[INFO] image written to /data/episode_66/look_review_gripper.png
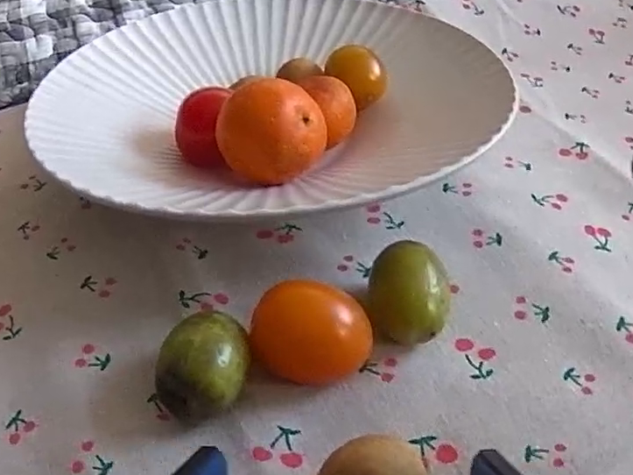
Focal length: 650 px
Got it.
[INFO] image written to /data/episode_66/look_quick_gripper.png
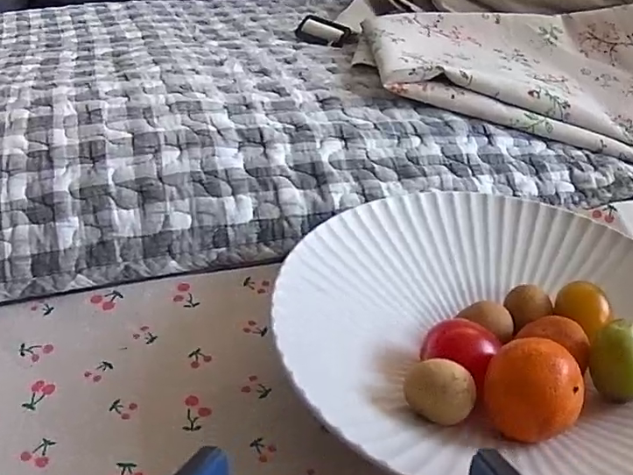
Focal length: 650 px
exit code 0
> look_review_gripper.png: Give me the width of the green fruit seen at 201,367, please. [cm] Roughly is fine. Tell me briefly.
About 3 centimeters.
